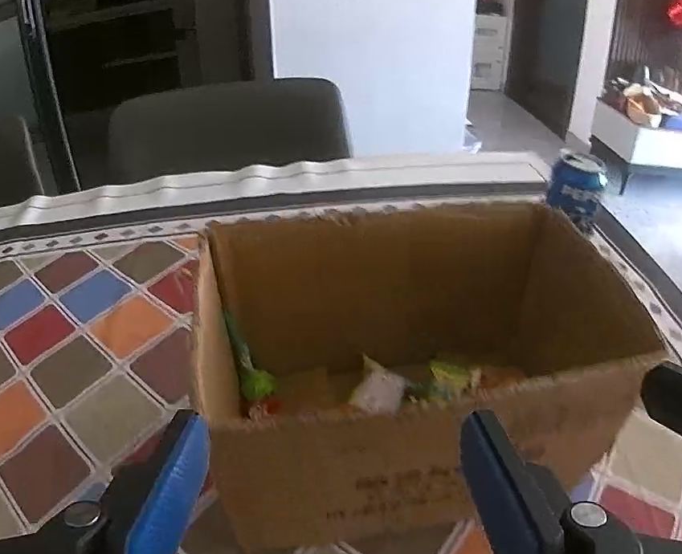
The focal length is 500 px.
Checking: how far is pixel (210, 552) from my camera right now? In inches, please. No need to be exact. Answer in a sentence. It's 11 inches away.
Checking: how far is the cloth seen at (19, 389) from my camera right now? In inches, please. No need to be exact. Answer in a sentence. It's 15 inches away.
Checking: how far is pixel (6, 334) from my camera right now? In inches, please. No need to be exact. Answer in a sentence. It's 17 inches away.
Checking: how far is pixel (241, 39) from my camera right now? In inches, please. No need to be exact. Answer in a sentence. It's 51 inches away.
Checking: how far is pixel (439, 78) from my camera right now? In inches, please. No need to be exact. Answer in a sentence. It's 56 inches away.
Checking: how far is pixel (277, 102) from my camera right now? In inches, please. No need to be exact. Answer in a sentence. It's 28 inches away.
Distance, the cloth seen at (19, 389) to pixel (277, 102)? In inches, please. No need to be exact. Answer in a sentence. The distance is about 21 inches.
